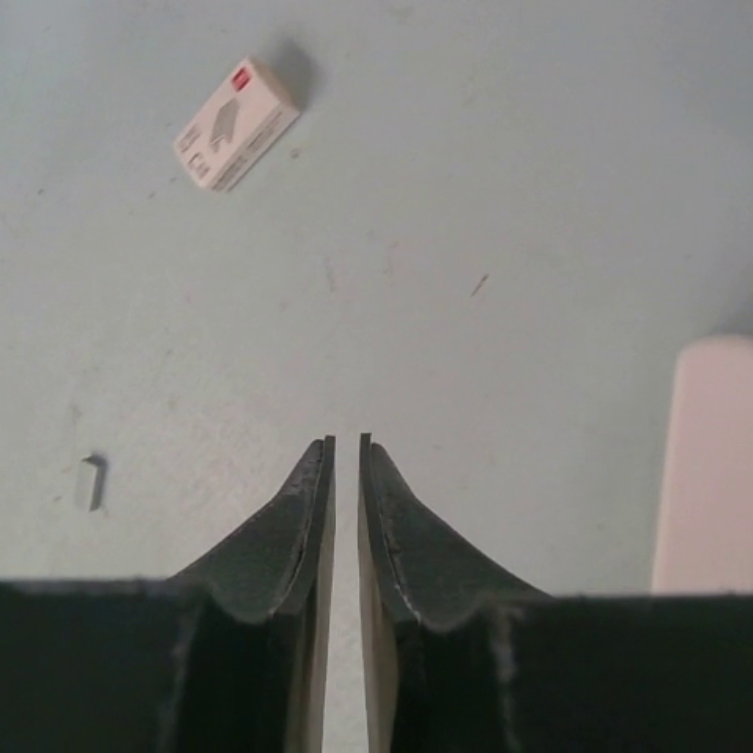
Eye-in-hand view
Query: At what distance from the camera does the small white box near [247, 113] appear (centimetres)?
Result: Approx. 29.0cm
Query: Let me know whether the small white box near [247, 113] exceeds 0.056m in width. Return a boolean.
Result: False
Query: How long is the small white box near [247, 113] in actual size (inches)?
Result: Approx. 2.2in
